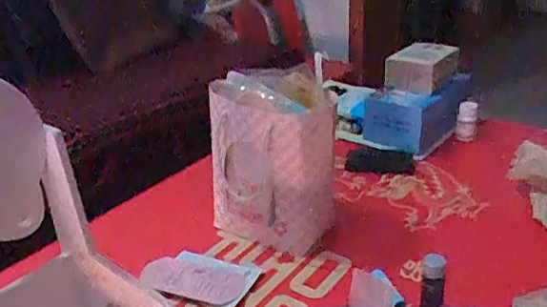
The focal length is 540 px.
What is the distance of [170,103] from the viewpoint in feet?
2.513

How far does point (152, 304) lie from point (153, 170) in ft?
1.485

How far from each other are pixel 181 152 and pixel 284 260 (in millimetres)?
242

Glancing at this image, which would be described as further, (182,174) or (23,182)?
(182,174)

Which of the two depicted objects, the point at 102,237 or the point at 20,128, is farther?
the point at 102,237

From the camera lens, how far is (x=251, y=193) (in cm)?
66.1

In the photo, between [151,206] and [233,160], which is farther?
[151,206]

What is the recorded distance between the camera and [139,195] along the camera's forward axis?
0.889 meters

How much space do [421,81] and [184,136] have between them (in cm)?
42.0

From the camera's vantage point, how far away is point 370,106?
0.889 m

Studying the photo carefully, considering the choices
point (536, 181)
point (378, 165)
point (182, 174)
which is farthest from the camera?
point (378, 165)

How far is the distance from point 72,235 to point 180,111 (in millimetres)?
336

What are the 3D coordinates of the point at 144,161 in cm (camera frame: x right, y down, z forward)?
(-20.3, 1.3, 85.5)

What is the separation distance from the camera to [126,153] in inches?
34.09

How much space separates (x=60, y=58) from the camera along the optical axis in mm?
834

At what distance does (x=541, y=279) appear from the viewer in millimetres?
744

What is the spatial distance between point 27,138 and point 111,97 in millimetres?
392

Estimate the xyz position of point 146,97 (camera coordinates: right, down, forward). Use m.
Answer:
(-0.184, -0.081, 0.789)

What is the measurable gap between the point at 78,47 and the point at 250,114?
0.351 meters

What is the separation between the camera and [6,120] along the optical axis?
0.432 m

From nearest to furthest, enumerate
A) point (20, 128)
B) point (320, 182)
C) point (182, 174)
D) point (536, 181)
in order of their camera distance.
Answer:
point (20, 128), point (320, 182), point (536, 181), point (182, 174)

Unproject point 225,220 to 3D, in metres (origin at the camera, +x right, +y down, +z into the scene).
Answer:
(-0.064, 0.089, 0.720)

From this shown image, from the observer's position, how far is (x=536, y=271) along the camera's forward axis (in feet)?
2.405
